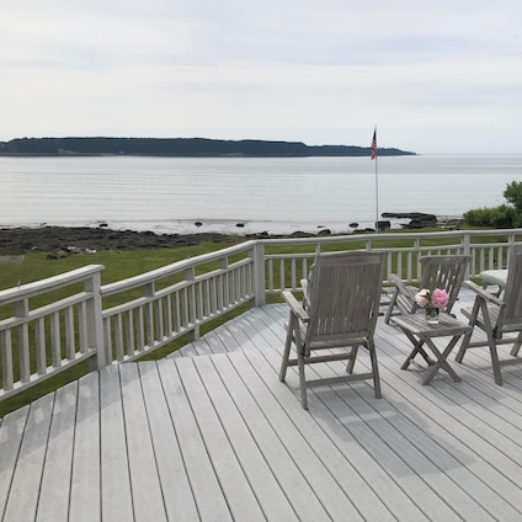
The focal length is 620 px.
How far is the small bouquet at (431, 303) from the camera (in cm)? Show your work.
Opposite edges: (434, 289), (434, 323)
Real size ≈ 26.3 cm
Size in pixels = 323 - 289 = 34 px
Distance from the camera = focal length · real size / size in pixels = 620 · 26.3 / 34 = 479.6 cm
